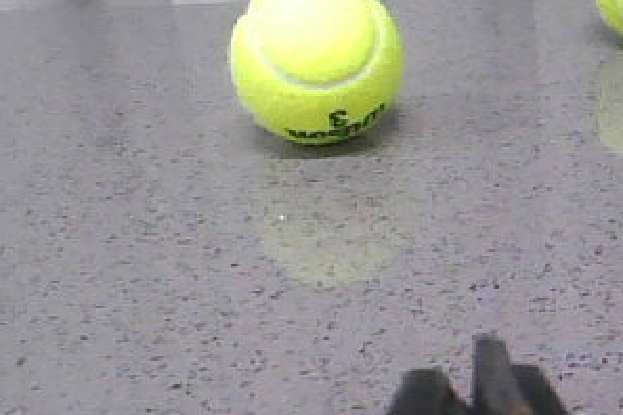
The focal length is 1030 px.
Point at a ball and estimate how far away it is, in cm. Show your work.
Position in the image: (313, 49)
Edges: (229, 59), (401, 59)
Size in pixels = 401 - 229 = 172 px
True size ≈ 7.0 cm
Depth = focal length × true size / size in pixels = 1030 × 7.0 / 172 = 41.9 cm
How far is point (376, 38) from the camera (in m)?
0.41
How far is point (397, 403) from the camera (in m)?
0.11
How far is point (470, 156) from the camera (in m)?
0.42
